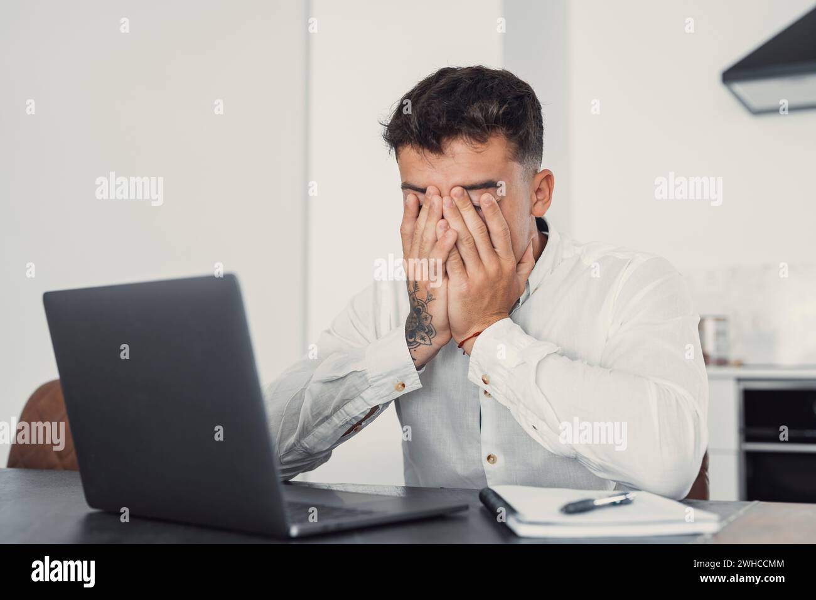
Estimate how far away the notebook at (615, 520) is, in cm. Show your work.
Edges: (492, 514), (717, 514)
Real size ≈ 18.9 cm
Size in the image = 717 − 492 = 225 px
Focal length ≈ 720 px
Depth = focal length × real size ÷ size in the image = 720 × 18.9 ÷ 225 = 60.5 cm
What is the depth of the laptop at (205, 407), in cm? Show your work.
Edges: (84, 500), (466, 503)
Real size ≈ 33.4 cm
Size in the image = √((466 − 84)² + (503 − 500)²) = 382 px
Depth = focal length × real size ÷ size in the image = 720 × 33.4 ÷ 382 = 63.0 cm
